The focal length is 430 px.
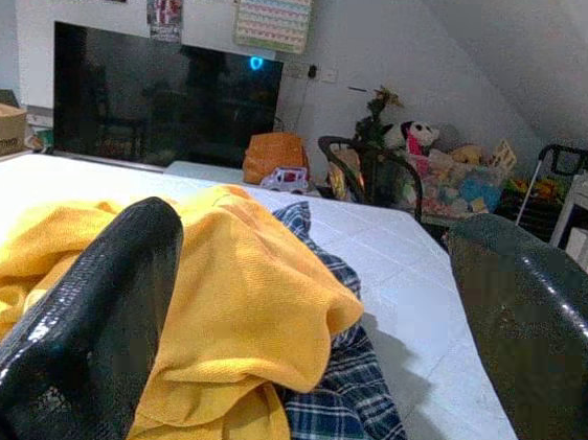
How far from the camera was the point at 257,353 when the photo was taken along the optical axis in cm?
20.6

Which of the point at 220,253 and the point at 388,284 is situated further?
the point at 388,284

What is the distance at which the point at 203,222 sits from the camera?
0.195m

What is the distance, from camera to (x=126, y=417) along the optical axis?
0.071m

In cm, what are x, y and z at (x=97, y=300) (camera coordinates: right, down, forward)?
(-2.9, 1.2, 6.2)

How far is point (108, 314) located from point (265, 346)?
6.11 inches

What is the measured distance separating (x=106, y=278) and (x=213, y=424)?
0.539 feet

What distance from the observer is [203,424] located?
0.201 m

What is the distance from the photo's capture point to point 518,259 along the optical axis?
7.8 centimetres

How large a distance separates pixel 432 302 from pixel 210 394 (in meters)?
0.362

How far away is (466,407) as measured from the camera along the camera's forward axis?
328 mm

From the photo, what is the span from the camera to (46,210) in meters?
0.232

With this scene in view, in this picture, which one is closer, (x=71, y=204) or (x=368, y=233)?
(x=71, y=204)

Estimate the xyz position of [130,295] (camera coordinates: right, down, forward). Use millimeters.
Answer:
(-26, 12, 67)

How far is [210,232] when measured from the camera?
0.643 feet

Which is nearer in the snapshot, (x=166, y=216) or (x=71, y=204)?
(x=166, y=216)

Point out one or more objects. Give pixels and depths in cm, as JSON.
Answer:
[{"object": "yellow shirt", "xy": [229, 284], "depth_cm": 19.4}]

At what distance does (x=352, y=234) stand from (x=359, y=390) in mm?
432
